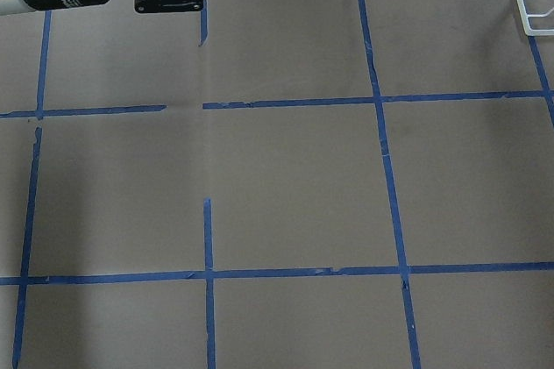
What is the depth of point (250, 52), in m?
0.914
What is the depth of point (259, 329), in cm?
75.4
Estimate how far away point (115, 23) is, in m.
0.951
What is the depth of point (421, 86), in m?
0.876
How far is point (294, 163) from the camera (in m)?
0.840
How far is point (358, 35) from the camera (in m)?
0.917
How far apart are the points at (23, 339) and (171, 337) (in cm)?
18.6
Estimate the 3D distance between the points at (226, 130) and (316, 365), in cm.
32.5
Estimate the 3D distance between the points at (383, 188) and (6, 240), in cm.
51.1
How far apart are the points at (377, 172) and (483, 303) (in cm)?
20.3
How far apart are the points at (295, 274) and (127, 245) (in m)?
0.221
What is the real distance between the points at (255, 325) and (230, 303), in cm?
4.0
